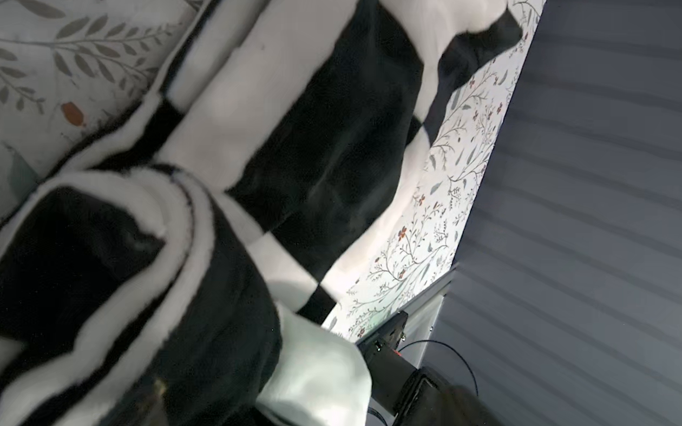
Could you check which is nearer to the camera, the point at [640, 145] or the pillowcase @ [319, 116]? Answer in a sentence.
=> The pillowcase @ [319, 116] is nearer.
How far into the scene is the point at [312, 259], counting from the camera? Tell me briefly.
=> Looks like 22.5 cm.
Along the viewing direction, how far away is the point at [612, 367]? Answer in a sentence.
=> The depth is 62.3 cm.
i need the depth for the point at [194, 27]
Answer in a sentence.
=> It's roughly 15.1 cm from the lens.
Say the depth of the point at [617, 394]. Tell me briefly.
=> Looks like 62.6 cm.
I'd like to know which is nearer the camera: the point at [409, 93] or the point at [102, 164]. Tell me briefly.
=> Closer: the point at [102, 164]
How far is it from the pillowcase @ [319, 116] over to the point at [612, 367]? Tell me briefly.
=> ~66.0 cm
